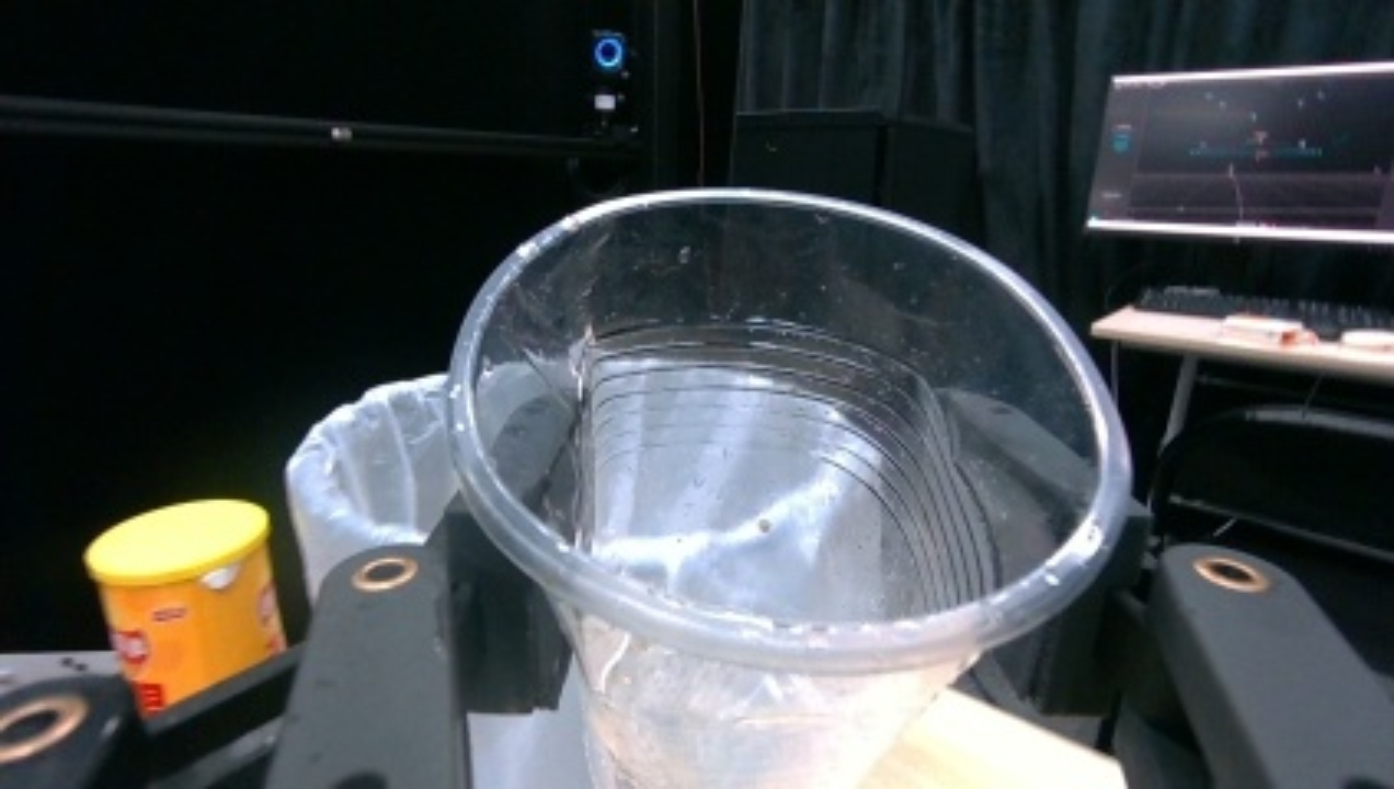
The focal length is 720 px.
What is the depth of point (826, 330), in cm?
14.5
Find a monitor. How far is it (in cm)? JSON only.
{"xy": [1247, 156], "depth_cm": 153.3}
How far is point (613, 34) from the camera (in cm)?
155.4
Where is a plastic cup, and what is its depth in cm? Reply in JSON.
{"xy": [790, 448], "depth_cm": 16.3}
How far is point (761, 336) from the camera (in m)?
0.151
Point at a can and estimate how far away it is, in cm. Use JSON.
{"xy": [182, 560], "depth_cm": 31.2}
